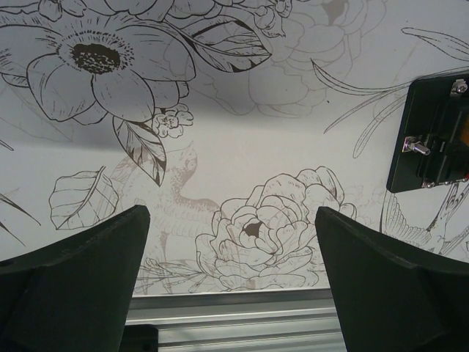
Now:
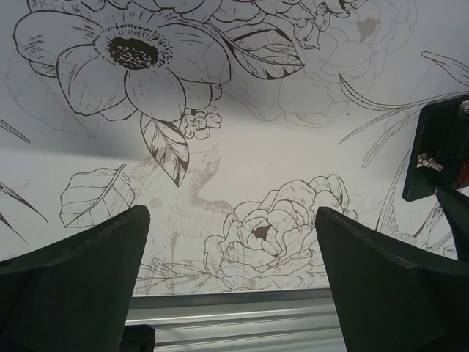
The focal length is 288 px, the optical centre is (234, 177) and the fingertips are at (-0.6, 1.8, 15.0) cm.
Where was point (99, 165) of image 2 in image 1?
[80, 168]
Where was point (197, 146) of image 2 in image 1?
[172, 144]
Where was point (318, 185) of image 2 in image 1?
[307, 179]
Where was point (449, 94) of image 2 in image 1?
[443, 72]
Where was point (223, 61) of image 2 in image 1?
[185, 58]
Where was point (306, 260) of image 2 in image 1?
[307, 258]
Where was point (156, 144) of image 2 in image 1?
[131, 145]
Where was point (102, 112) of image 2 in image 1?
[75, 117]
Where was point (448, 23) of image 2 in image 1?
out of view
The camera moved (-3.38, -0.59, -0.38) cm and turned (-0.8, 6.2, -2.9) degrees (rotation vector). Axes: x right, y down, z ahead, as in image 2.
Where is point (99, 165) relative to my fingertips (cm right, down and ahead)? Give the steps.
In image 1: (80, 168)
Lens distortion: small
Corrected for the turn = (80, 168) rotated by (0.8, -6.2, 2.9) degrees = (38, 154)
Parallax in x = 38 - 99 = -61 px
Pixels from centre = 38 - 234 = -196 px
Depth = (focal length * move right - pixels from centre * move ahead) / parallax = (288 * (-3.38) - (-196) * (-0.38)) / (-61) = (-973.44 - 74.48) / (-61) = -1047.92 / (-61) = 17.2 cm
Right of the camera = (x - centre x) * depth / focal length = (99 - 234) * 17.2 / 288 = -8.1 cm
Down from the camera = (y - centre y) * depth / focal length = (165 - 177) * 17.2 / 288 = -0.7 cm
Offset = (right, down, depth) - fingertips = (-8.1, -0.7, 17.2) - (-0.6, 1.8, 15.0) = (-7.5, -2.5, 2.2) cm
If I closed now, would that point be between the fingertips? no
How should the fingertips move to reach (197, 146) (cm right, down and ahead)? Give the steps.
In image 1: (172, 144)
Lens distortion: small
Corrected for the turn = (172, 144) rotated by (0.8, -6.2, 2.9) degrees = (140, 135)
Parallax in x = 140 - 197 = -57 px
Pixels from centre = 140 - 234 = -94 px
Depth = (focal length * move right - pixels from centre * move ahead) / parallax = (288 * (-3.38) - (-94) * (-0.38)) / (-57) = (-973.44 - 35.72) / (-57) = -1009.16 / (-57) = 17.7 cm
Right of the camera = (x - centre x) * depth / focal length = (197 - 234) * 17.7 / 288 = -2.3 cm
Down from the camera = (y - centre y) * depth / focal length = (146 - 177) * 17.7 / 288 = -1.9 cm
Offset = (right, down, depth) - fingertips = (-2.3, -1.9, 17.7) - (-0.6, 1.8, 15.0) = (-1.7, -3.7, 2.7) cm
If I closed now, would that point be between the fingertips? no
